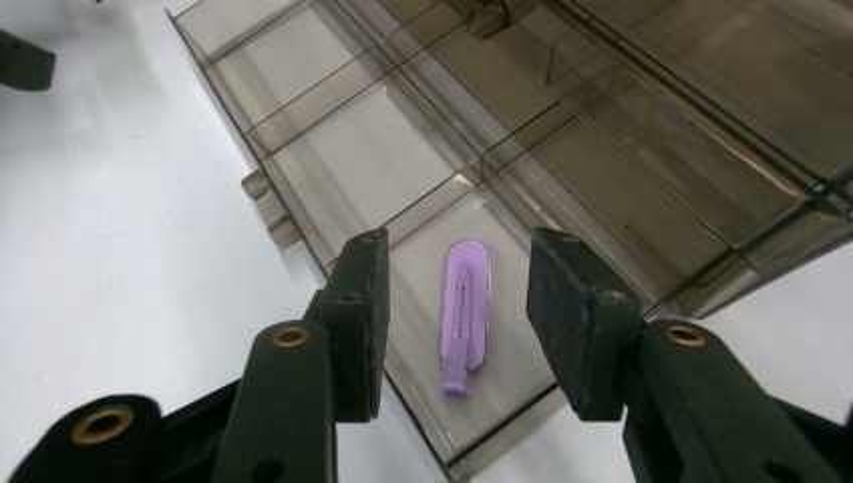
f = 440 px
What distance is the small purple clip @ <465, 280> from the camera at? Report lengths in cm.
14.8cm.
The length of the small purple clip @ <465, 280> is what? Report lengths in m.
0.052m.
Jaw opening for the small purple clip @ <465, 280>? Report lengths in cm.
1.5cm.
